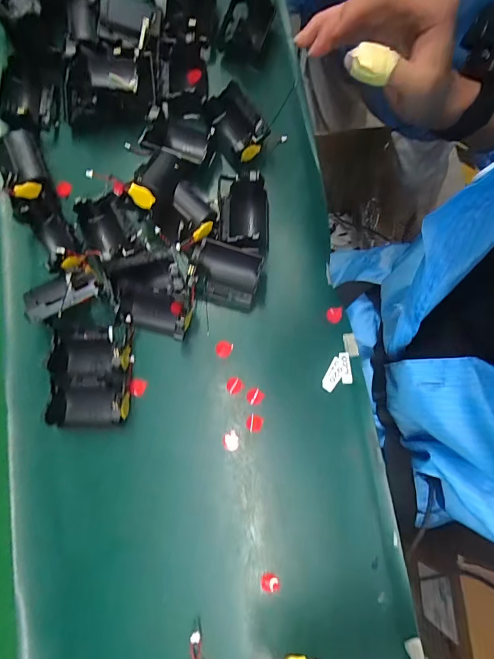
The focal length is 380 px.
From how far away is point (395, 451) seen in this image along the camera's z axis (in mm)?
466

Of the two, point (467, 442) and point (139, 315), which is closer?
point (467, 442)

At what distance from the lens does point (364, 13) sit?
11.10 inches

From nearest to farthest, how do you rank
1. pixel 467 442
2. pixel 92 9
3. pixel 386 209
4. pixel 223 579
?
pixel 467 442, pixel 223 579, pixel 92 9, pixel 386 209

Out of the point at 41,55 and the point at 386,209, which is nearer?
the point at 41,55

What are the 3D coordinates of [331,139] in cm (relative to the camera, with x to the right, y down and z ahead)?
(18.1, -41.0, 81.1)

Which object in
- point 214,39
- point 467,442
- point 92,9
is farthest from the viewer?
point 214,39

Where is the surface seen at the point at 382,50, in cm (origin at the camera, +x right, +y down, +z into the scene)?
(10.2, -21.0, 28.4)

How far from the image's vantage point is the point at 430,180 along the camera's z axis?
679mm

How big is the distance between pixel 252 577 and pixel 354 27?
489mm

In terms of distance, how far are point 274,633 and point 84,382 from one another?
0.974ft

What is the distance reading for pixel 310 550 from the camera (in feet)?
1.20

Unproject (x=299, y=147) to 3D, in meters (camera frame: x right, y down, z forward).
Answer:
(0.061, -0.213, 0.441)

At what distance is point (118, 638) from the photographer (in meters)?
0.34

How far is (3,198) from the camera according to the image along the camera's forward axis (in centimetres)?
39.7

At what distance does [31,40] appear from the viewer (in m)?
0.41

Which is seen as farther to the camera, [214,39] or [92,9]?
[214,39]

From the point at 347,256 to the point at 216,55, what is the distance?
12.60 inches

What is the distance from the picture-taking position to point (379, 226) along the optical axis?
828 mm

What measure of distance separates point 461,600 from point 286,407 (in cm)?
37.0

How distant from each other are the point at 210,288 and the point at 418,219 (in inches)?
22.10

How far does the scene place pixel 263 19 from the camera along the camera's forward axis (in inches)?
18.86

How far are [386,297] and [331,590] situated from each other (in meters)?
0.30
